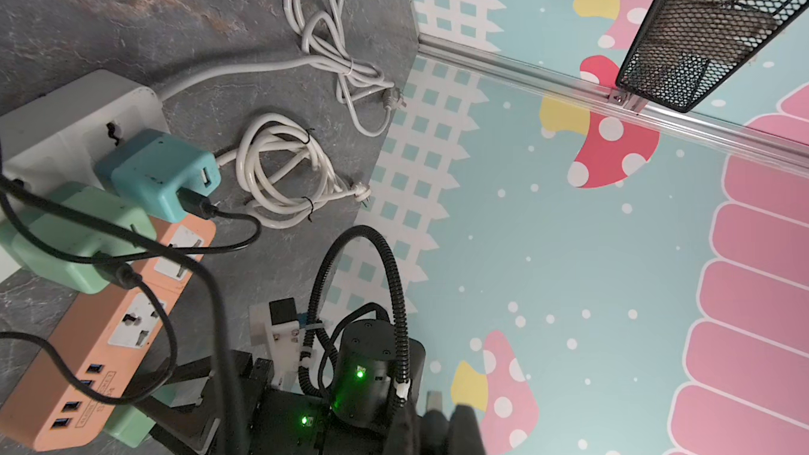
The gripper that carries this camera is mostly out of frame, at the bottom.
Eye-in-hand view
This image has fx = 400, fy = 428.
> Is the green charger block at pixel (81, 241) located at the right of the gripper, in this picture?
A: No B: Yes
A
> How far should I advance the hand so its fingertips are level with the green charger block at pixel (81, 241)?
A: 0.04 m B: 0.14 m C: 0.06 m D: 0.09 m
D
